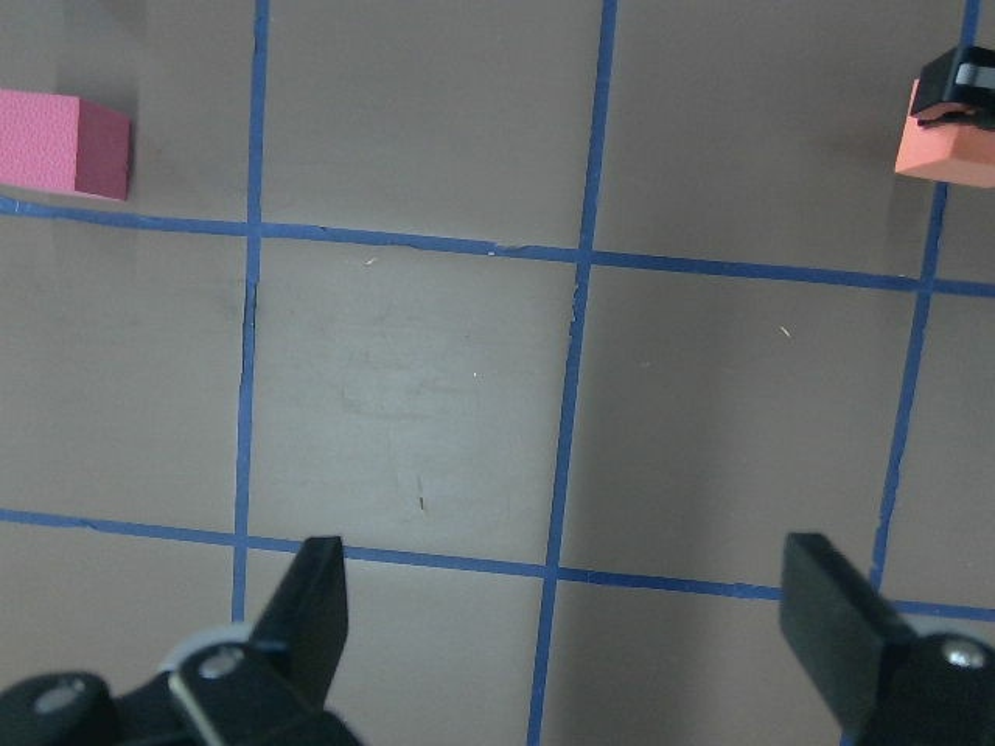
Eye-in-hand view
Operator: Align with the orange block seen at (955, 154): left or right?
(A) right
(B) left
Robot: A
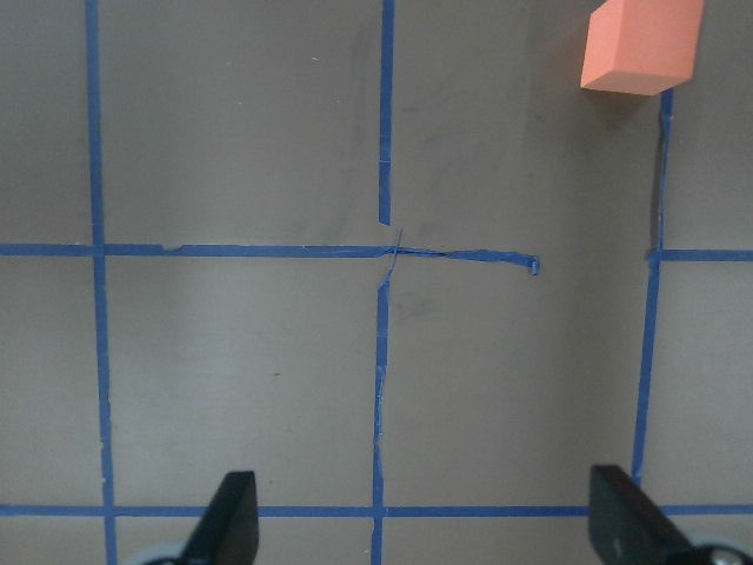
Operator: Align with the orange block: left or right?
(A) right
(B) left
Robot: A
